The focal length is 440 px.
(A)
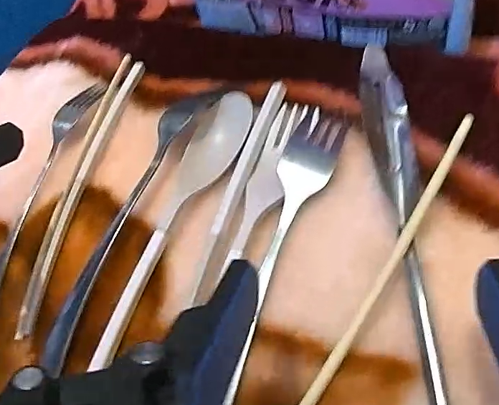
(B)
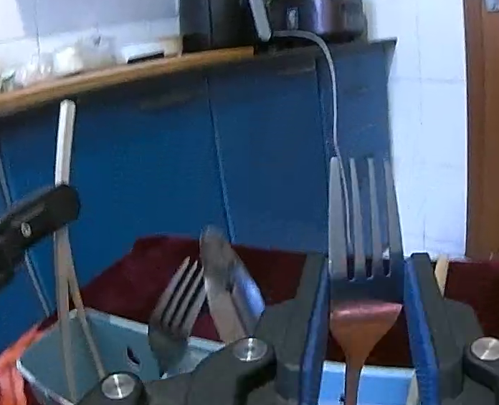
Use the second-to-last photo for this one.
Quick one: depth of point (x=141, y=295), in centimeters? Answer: Around 19.0 cm.
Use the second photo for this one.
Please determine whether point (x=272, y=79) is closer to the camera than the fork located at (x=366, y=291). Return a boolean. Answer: False
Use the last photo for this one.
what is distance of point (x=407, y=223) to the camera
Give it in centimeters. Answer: Around 159.3 cm.
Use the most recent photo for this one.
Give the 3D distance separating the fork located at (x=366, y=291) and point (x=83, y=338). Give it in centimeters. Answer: Around 18.8 cm.
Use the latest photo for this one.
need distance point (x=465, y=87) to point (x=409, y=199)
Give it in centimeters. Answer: Around 48.3 cm.
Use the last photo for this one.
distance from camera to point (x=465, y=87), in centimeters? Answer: Around 124.6 cm.
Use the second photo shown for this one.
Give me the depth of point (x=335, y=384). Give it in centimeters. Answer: Around 17.2 cm.
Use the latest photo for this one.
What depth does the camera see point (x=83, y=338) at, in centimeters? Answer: Around 23.8 cm.
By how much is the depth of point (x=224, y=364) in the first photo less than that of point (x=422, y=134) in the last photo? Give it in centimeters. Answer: 132.2 cm.
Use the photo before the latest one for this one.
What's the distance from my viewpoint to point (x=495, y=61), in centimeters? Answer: Around 20.0 cm.
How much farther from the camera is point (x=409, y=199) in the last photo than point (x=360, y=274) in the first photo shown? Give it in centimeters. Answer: 138.7 cm.
